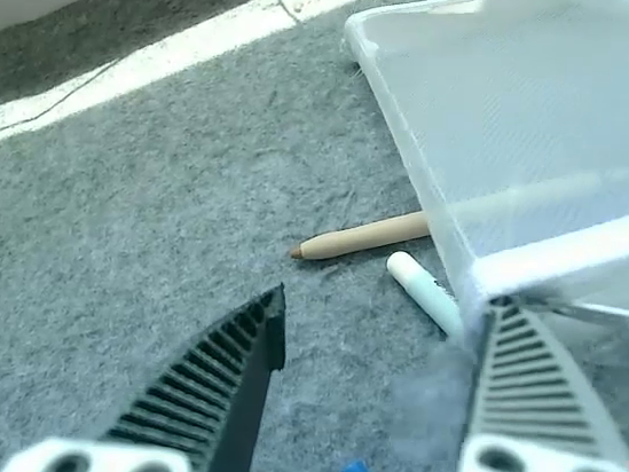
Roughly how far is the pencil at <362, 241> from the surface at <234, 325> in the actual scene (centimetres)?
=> 11.9 centimetres
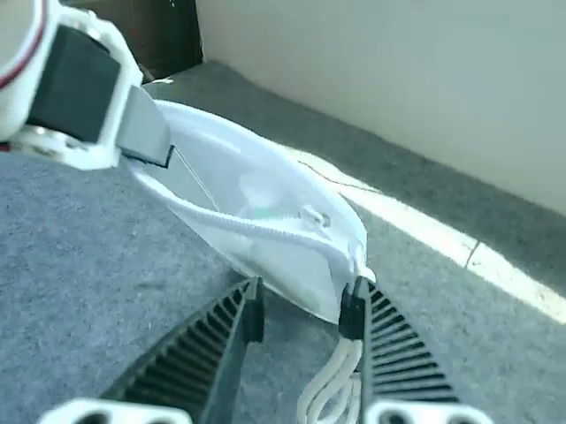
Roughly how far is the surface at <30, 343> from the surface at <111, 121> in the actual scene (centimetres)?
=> 28.3 centimetres
